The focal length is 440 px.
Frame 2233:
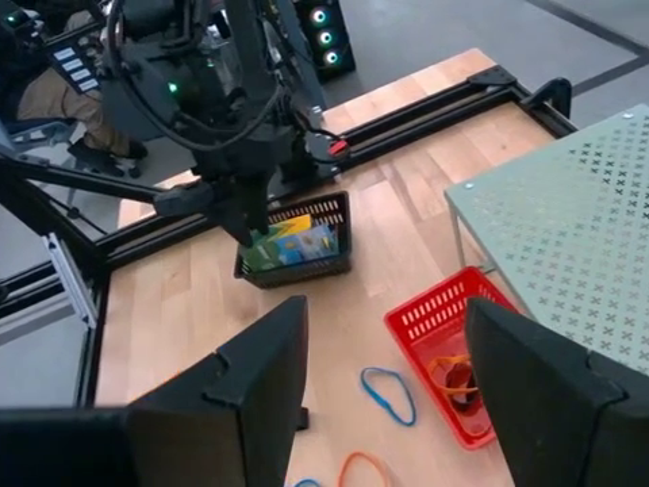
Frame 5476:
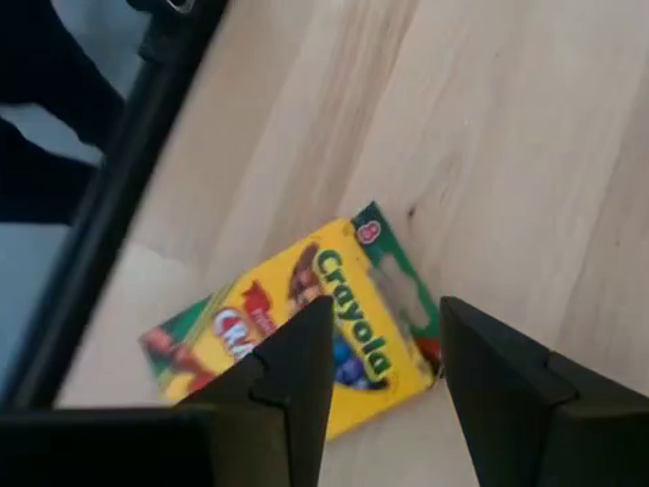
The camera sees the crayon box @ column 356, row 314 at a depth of 164 mm.
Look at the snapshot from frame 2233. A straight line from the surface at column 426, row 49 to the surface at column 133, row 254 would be 2312 mm long.
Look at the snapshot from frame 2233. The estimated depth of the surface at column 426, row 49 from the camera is 2511 mm.
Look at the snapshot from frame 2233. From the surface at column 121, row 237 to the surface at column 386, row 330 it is 486 mm.
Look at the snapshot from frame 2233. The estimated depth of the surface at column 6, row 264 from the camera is 2327 mm.
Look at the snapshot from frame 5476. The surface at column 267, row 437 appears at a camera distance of 50 mm.
